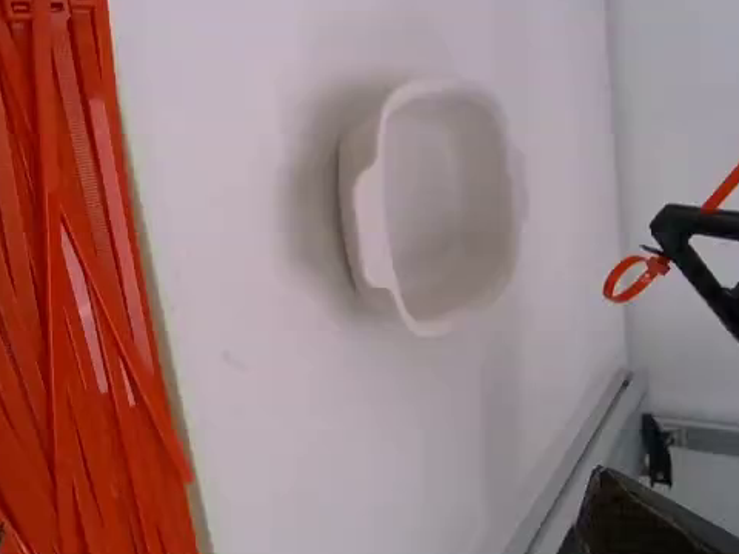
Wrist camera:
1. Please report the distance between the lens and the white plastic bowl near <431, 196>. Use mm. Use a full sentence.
The distance from the camera to the white plastic bowl near <431, 196> is 425 mm.
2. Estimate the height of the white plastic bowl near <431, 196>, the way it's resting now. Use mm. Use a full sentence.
As it sits, the white plastic bowl near <431, 196> is 42 mm tall.
